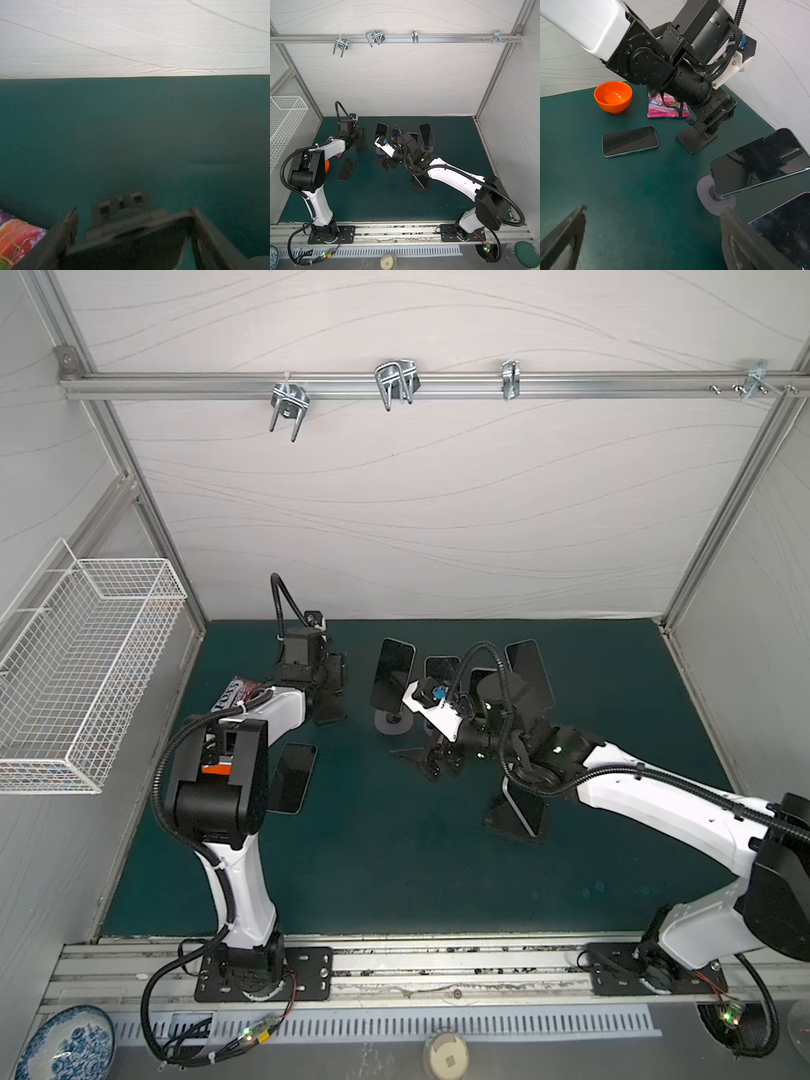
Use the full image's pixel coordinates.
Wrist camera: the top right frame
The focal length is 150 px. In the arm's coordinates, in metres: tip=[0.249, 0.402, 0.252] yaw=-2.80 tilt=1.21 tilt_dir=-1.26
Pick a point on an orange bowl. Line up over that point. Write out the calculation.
Orange bowl: pixel (613, 95)
Spot straight below the gripper: (640, 257)
Offset right in the picture ~ -0.108 m
Offset up in the picture ~ 0.384 m
Picture right, in the arm's axes = (cos(yaw), sin(yaw)) = (cos(-2.80), sin(-2.80)) = (-0.942, -0.335)
Picture up, in the arm's axes = (-sin(yaw), cos(yaw)) = (0.335, -0.942)
Move = offset right * picture right + offset up * picture up = -0.108 * (-0.942, -0.335) + 0.384 * (0.335, -0.942) = (0.230, -0.326) m
Target = tip + move = (0.249, 0.402) + (0.230, -0.326) = (0.479, 0.076) m
Length of the move = sqrt(0.230**2 + (-0.326)**2) = 0.399 m
Lined up to begin with (within 0.02 m)? 0.399 >= 0.02, so no
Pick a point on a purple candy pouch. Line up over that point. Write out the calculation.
Purple candy pouch: pixel (665, 108)
Spot straight below the gripper: (640, 257)
Offset right in the picture ~ 0.062 m
Offset up in the picture ~ 0.346 m
Picture right, in the arm's axes = (cos(yaw), sin(yaw)) = (cos(-2.80), sin(-2.80)) = (-0.942, -0.335)
Picture up, in the arm's axes = (-sin(yaw), cos(yaw)) = (0.335, -0.942)
Move = offset right * picture right + offset up * picture up = 0.062 * (-0.942, -0.335) + 0.346 * (0.335, -0.942) = (0.058, -0.347) m
Target = tip + move = (0.249, 0.402) + (0.058, -0.347) = (0.307, 0.055) m
Length of the move = sqrt(0.058**2 + (-0.347)**2) = 0.352 m
Lined up to begin with (within 0.02 m)? 0.352 >= 0.02, so no
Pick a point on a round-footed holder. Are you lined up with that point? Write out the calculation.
Round-footed holder: pixel (707, 198)
Spot straight below the gripper: (640, 257)
Offset right in the picture ~ 0.144 m
Offset up in the picture ~ 0.096 m
Picture right, in the arm's axes = (cos(yaw), sin(yaw)) = (cos(-2.80), sin(-2.80)) = (-0.942, -0.335)
Picture up, in the arm's axes = (-sin(yaw), cos(yaw)) = (0.335, -0.942)
Move = offset right * picture right + offset up * picture up = 0.144 * (-0.942, -0.335) + 0.096 * (0.335, -0.942) = (-0.103, -0.139) m
Target = tip + move = (0.249, 0.402) + (-0.103, -0.139) = (0.146, 0.263) m
Length of the move = sqrt((-0.103)**2 + (-0.139)**2) = 0.173 m
Lined up (within 0.02 m)? 0.173 >= 0.02, so no
